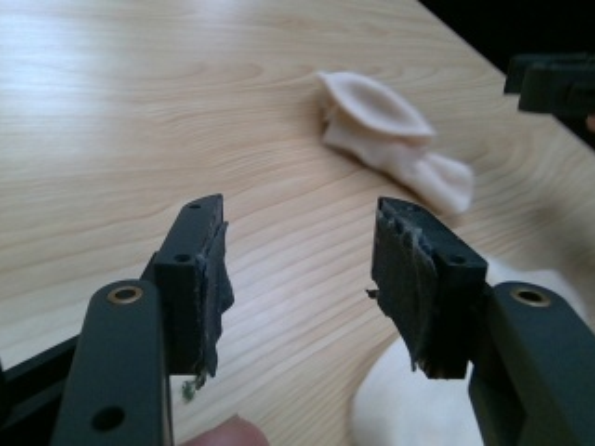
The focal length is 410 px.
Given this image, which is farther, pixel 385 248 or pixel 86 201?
pixel 86 201

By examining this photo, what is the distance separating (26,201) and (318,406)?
0.408ft

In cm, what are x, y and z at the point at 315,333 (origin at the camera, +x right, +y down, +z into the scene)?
(0.6, 4.3, 15.7)

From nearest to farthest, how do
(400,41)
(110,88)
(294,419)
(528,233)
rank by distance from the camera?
(294,419) < (110,88) < (528,233) < (400,41)

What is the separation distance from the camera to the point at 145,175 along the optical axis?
16.5 centimetres

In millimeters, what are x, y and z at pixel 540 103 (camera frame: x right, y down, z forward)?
(124, -62, 218)

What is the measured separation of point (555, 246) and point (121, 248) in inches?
11.10

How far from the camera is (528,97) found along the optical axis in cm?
21.9

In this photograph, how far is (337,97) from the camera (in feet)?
0.74

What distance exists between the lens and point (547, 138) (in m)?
0.44

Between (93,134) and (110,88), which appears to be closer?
(93,134)

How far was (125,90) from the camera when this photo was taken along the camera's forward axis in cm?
19.2

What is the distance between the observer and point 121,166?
0.16 m

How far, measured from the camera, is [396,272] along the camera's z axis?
0.311ft

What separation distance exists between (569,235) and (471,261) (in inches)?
11.42

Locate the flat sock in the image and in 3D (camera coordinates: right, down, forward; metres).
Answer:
(400, 409), at (0.038, 0.069, 0.153)

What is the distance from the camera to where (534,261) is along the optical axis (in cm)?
26.7

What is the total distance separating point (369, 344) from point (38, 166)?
0.15 metres
